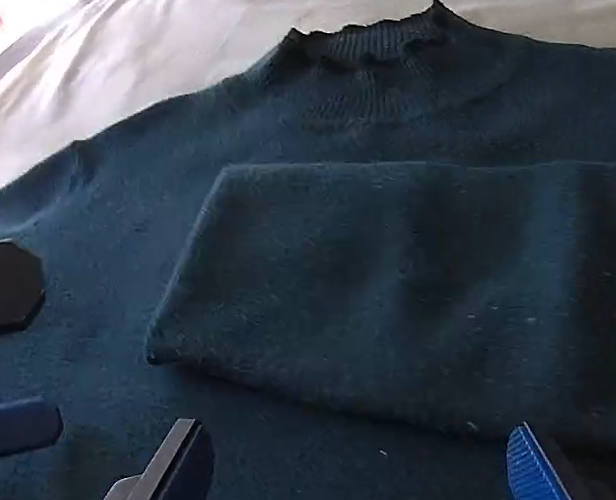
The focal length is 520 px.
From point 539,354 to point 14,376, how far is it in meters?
0.227

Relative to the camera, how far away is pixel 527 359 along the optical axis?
0.459ft

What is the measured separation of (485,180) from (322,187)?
0.215ft

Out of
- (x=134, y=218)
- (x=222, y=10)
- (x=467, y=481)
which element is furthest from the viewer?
(x=222, y=10)

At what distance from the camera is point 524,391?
0.134 meters

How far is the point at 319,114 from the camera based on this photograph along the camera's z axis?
26.8 cm

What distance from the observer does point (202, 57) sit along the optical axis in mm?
383

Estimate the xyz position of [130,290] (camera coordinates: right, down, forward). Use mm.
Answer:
(-83, 17, 234)

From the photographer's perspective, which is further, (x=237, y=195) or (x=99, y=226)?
(x=99, y=226)

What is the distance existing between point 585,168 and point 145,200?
0.217m

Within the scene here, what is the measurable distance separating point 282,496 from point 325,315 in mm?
62

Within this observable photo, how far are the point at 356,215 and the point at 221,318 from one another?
0.208ft

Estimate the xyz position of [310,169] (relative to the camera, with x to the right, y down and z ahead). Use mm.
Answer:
(1, -35, 225)

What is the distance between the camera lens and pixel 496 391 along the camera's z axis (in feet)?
0.453

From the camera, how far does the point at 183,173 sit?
0.280m

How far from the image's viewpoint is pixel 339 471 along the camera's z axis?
0.143 m

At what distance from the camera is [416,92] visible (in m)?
0.253

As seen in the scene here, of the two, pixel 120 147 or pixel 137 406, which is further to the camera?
pixel 120 147

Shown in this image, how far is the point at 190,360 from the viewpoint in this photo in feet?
0.608

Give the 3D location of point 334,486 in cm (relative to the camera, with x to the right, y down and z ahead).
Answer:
(0.7, 6.7, 14.0)

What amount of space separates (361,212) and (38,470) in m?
0.166

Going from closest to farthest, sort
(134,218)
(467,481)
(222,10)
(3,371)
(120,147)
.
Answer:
(467,481) < (3,371) < (134,218) < (120,147) < (222,10)

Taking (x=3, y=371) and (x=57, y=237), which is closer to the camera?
(x=3, y=371)
